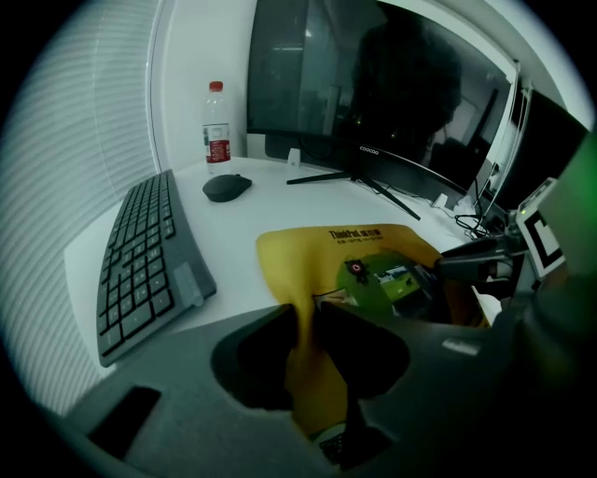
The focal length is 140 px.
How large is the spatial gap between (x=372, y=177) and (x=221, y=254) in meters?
0.447

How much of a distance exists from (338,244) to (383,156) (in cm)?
25.6

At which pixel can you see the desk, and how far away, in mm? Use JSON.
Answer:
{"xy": [233, 275], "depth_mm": 125}

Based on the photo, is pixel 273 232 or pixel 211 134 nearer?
pixel 273 232

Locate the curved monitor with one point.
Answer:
(373, 84)

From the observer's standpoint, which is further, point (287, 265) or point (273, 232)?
point (273, 232)

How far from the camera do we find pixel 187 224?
0.133 m

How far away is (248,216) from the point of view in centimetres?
19.9

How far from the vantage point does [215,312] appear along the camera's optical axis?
0.319 ft

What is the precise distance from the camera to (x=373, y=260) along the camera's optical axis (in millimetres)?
163

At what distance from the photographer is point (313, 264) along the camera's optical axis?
5.54 inches

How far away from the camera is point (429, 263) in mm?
169

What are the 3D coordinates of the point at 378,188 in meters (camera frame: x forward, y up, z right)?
(0.335, 0.132, 0.204)

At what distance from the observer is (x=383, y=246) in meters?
0.185

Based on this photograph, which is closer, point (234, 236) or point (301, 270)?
point (301, 270)

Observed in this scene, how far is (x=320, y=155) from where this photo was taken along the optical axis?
1.262 feet

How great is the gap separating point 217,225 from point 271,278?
0.113m

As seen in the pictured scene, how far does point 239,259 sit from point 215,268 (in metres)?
0.027

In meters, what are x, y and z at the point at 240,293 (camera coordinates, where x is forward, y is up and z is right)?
(0.113, -0.049, -0.054)

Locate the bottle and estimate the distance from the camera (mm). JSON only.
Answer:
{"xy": [216, 122], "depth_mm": 229}
